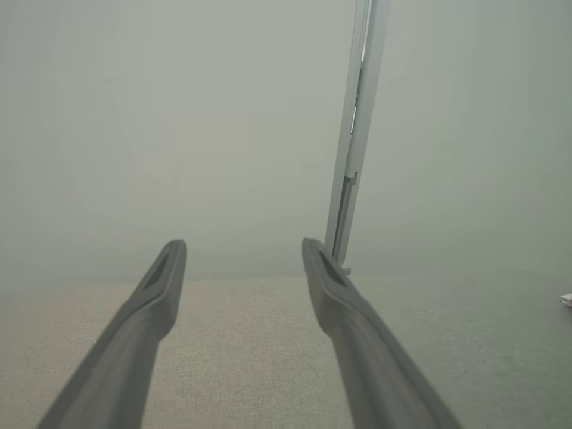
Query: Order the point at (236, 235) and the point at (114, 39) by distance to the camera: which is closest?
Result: Should be the point at (114, 39).
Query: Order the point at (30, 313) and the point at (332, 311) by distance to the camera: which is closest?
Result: Should be the point at (332, 311).
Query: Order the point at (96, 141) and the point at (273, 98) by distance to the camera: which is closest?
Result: Should be the point at (96, 141).
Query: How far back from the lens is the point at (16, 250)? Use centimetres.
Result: The camera is 55.9 centimetres from the point at (16, 250).
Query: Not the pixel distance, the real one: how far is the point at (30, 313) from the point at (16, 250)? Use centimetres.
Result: The distance is about 35.6 centimetres.
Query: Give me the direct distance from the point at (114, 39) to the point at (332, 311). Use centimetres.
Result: Straight line: 65.5 centimetres.
